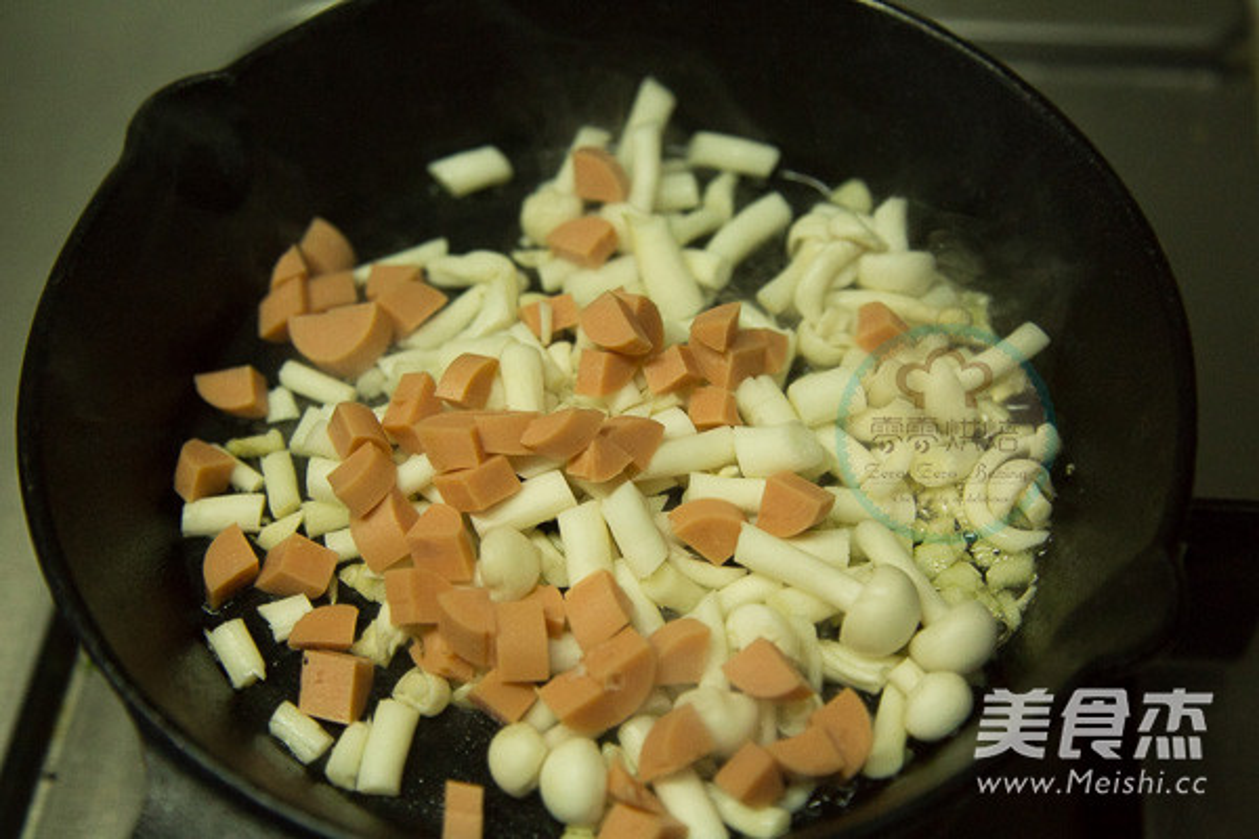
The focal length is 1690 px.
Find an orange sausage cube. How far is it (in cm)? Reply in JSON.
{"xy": [343, 338], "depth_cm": 38.0}
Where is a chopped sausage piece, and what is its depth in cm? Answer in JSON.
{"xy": [603, 684], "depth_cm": 31.7}
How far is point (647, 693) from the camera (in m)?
0.322
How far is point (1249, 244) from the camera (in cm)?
41.7
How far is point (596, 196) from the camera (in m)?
0.404
